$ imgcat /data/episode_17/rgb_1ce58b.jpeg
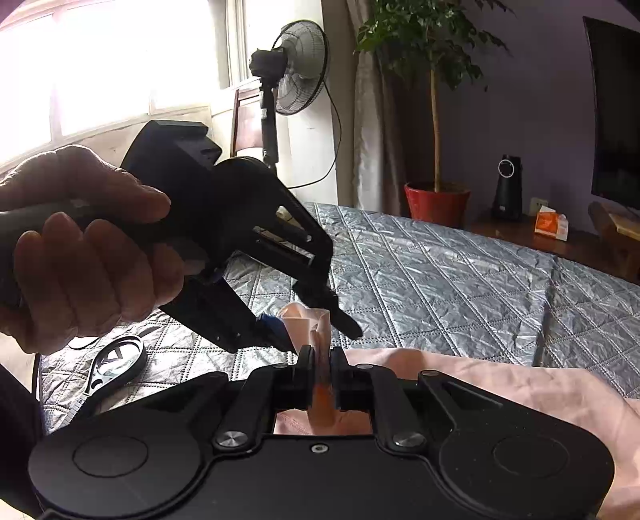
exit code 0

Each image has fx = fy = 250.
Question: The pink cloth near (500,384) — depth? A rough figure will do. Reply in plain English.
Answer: I'd estimate 15cm.

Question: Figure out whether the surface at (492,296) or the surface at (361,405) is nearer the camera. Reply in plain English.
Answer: I'd say the surface at (361,405).

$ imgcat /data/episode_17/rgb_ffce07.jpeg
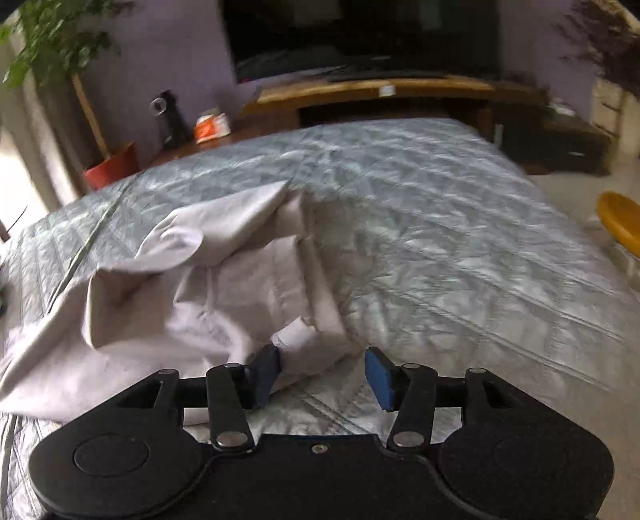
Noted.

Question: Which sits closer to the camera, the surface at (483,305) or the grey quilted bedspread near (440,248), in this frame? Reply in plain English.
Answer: The surface at (483,305) sits closer.

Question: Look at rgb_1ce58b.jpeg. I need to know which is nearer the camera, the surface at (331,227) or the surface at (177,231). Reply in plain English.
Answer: The surface at (177,231) is nearer.

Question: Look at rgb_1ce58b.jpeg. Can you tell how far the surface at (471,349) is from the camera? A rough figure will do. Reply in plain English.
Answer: Depth: 19cm.

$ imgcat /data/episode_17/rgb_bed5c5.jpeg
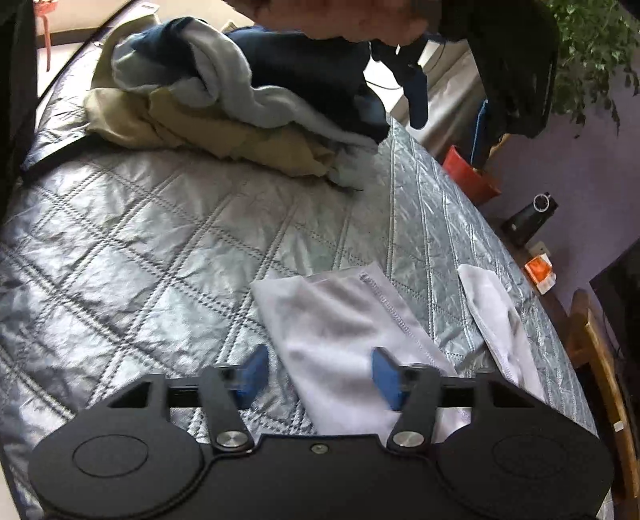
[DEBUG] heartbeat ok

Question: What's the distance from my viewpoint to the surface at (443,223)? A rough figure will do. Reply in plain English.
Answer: Estimated at 33cm.

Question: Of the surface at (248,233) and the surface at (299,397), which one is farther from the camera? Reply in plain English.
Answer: the surface at (248,233)

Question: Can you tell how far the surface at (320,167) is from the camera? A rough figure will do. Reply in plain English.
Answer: It's about 25cm away.

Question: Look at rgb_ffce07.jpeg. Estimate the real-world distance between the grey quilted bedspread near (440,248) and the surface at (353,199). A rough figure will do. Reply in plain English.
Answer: They're about 10cm apart.

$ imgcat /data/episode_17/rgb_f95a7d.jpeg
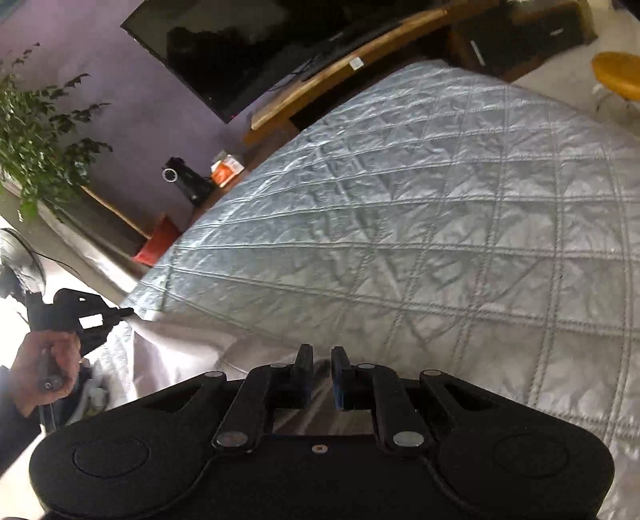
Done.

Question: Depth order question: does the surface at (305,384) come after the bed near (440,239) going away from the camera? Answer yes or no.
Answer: No.

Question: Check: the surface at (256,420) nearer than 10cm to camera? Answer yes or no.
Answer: Yes.

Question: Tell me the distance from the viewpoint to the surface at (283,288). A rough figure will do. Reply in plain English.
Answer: It's about 24cm away.

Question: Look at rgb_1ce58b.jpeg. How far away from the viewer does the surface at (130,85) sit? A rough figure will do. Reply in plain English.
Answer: 99cm or so.

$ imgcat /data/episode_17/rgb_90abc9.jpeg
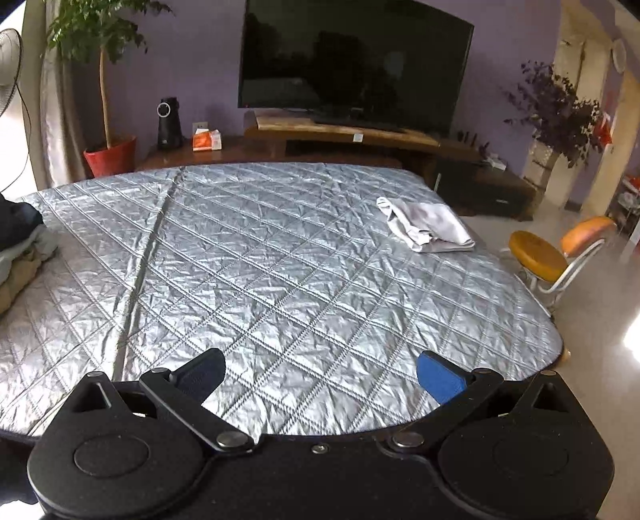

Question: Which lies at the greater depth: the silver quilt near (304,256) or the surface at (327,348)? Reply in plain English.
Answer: The silver quilt near (304,256) is more distant.

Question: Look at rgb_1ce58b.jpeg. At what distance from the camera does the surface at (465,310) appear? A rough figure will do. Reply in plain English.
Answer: 23cm from the camera.

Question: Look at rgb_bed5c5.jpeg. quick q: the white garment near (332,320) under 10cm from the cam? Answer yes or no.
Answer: No.

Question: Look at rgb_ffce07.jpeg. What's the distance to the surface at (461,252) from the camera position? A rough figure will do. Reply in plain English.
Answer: Its depth is about 18cm.

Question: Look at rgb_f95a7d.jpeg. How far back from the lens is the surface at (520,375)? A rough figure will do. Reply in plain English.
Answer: About 9cm.

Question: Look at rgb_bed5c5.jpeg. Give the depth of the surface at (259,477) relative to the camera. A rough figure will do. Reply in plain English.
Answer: 4cm from the camera.

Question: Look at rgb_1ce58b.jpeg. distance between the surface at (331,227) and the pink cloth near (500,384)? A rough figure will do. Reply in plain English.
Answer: Approximately 35cm.

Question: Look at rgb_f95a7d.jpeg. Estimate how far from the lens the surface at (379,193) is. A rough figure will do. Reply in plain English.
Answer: It's roughly 23cm from the lens.

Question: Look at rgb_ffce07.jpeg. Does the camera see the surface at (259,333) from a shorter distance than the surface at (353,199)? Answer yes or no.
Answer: Yes.

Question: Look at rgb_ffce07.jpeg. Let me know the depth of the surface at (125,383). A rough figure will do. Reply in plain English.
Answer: It's about 13cm away.

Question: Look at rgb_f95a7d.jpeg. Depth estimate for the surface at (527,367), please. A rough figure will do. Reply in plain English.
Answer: 9cm from the camera.

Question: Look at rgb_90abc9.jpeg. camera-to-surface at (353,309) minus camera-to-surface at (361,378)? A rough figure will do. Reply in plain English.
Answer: Something like 7cm.

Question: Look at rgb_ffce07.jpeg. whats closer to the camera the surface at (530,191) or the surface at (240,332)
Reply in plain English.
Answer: The surface at (240,332) is in front.

